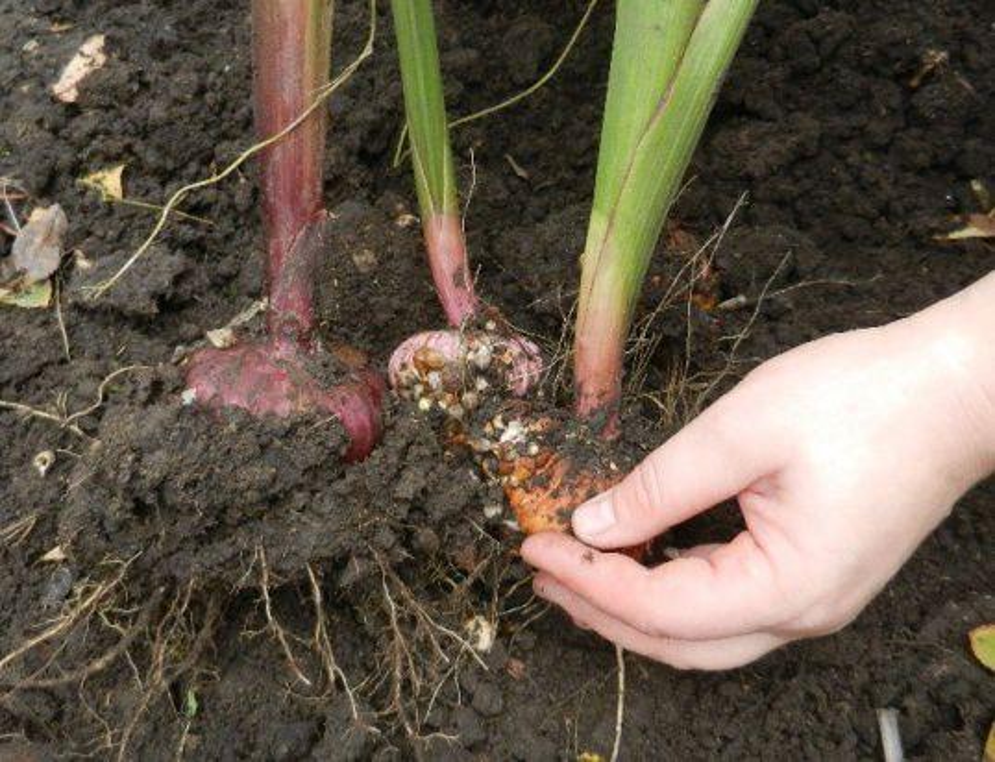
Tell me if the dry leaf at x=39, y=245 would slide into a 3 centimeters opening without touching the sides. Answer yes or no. yes
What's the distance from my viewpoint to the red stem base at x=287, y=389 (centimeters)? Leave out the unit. 43.1
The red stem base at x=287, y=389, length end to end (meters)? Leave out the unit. 0.059
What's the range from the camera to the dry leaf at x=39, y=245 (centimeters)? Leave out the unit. 49.3
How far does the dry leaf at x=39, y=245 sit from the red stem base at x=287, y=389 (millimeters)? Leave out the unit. 122
